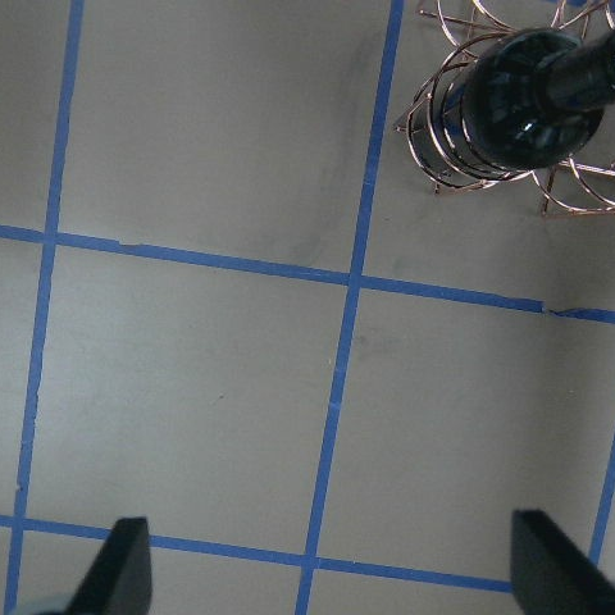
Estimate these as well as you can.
- How far off are the gripper fingertips from the wine at x=525, y=105? A rough figure will do.
- 0.23m.
